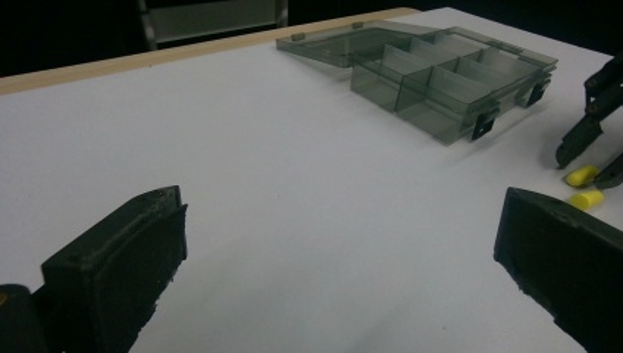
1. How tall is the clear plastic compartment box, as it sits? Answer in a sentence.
It's 0.044 metres tall.
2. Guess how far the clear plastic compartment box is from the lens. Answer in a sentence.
That's 0.303 metres.
